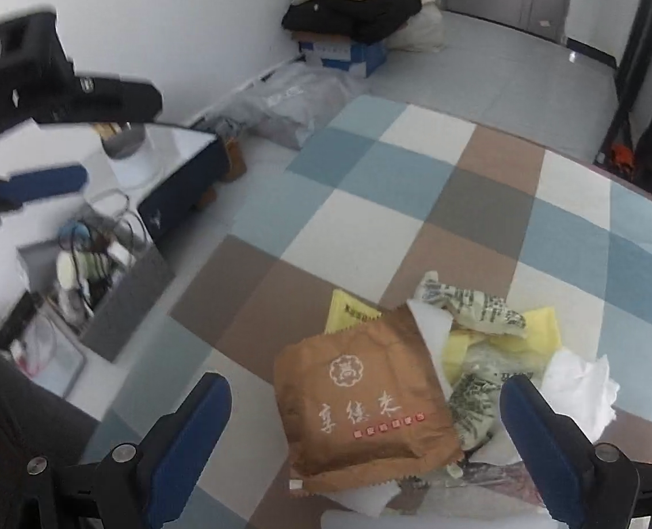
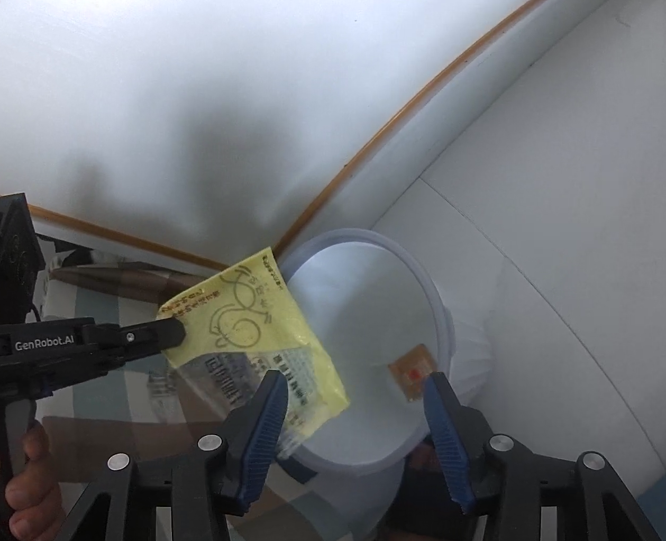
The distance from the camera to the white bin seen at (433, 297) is 20.3 centimeters.
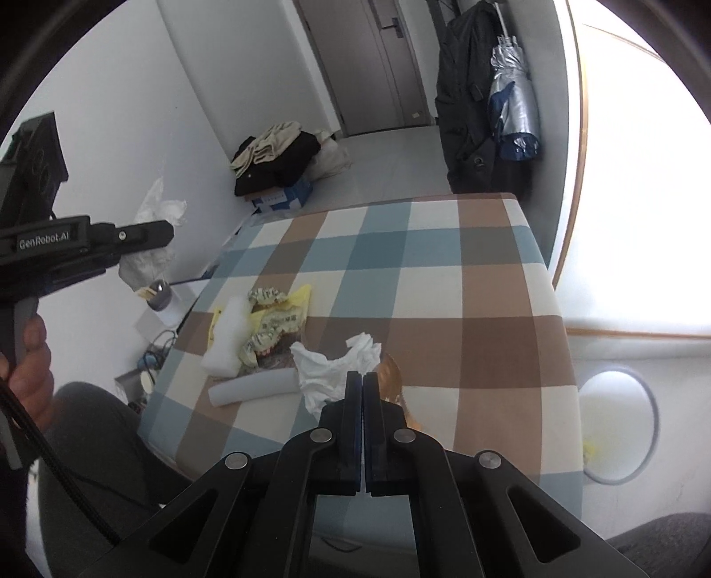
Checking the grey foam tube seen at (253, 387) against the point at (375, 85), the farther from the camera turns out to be the point at (375, 85).
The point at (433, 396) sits 19.2 centimeters from the camera.
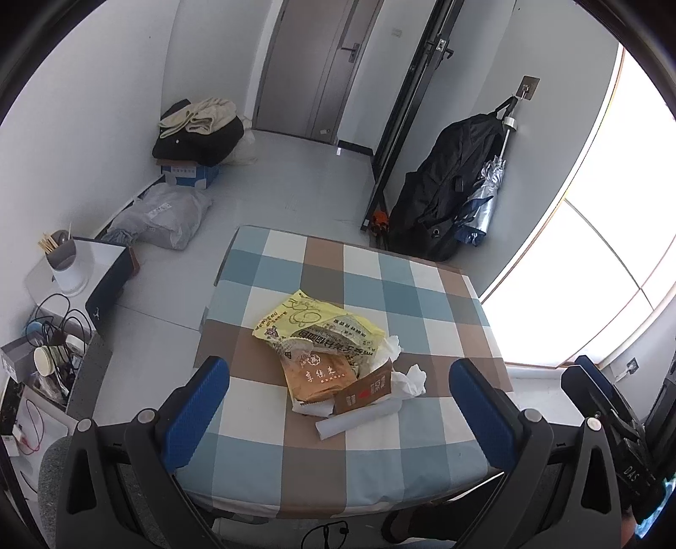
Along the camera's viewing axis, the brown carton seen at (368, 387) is 23.3 centimeters out.
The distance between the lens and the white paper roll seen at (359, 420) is 24.9 centimeters.
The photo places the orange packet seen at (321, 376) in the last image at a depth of 23.9 centimeters.
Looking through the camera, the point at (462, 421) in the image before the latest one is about 17.2 centimeters away.
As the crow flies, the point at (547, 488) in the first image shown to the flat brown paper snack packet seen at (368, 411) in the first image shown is 6.9 centimeters.
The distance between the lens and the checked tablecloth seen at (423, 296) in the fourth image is 41.9 centimeters.
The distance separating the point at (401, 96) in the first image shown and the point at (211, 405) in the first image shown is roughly 124.2 centimeters.
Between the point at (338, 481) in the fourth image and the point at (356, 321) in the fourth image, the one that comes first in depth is the point at (338, 481) in the fourth image.
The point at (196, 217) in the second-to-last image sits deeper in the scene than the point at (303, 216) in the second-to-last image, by 66.9 centimeters.
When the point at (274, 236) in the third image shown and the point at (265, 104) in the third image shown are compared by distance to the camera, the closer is the point at (274, 236) in the third image shown.
